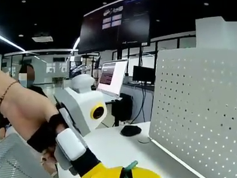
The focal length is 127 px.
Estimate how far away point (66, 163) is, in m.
0.147
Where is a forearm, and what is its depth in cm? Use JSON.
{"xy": [15, 101], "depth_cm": 14.6}
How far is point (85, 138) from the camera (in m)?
0.512
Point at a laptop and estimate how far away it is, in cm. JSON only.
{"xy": [112, 76], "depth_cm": 84.0}
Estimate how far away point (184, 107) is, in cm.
36.3
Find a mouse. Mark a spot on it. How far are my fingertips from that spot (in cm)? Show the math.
Where the fingertips would meet: at (134, 158), depth ~ 12.8 cm
Mouse: at (130, 130), depth ~ 58.9 cm
Ahead = object depth - fingertip depth = 58.9 - 12.8 = 46.1 cm
Right of the fingertips ~ 1.9 cm
Down from the fingertips ~ 5.7 cm
Total distance = sqrt(ahead**2 + right**2 + down**2) = sqrt(46.1**2 + 1.9**2 + 5.7**2) = 46.5 cm
